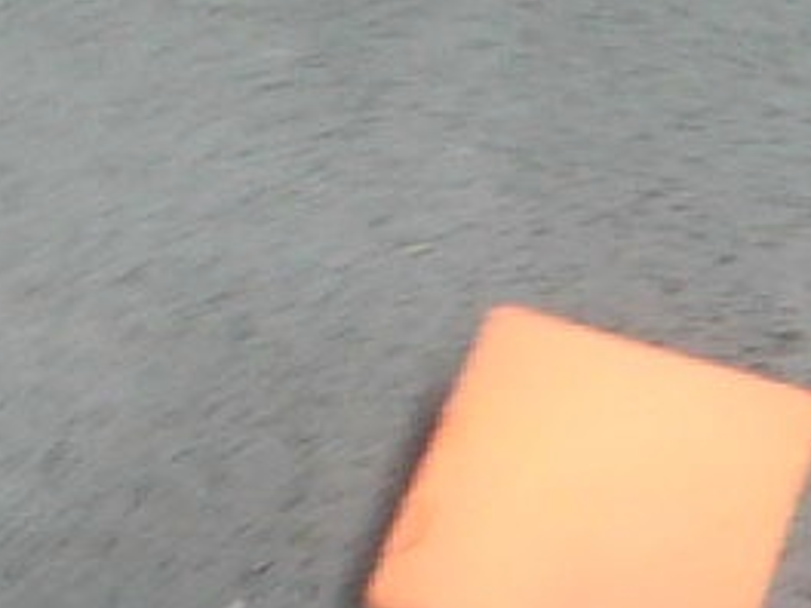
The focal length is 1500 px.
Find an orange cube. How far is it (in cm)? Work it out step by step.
Pixel: (566, 597)
Edges: (416, 479), (762, 597)
Size in the image = sqrt((762 - 416)^2 + (597 - 479)^2) = 366 px
Real size ≈ 6.1 cm
Depth = focal length * real size / size in the image = 1500 * 6.1 / 366 = 25.0 cm
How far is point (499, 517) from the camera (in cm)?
25.7
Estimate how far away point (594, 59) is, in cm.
36.9
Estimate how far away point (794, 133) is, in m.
0.352
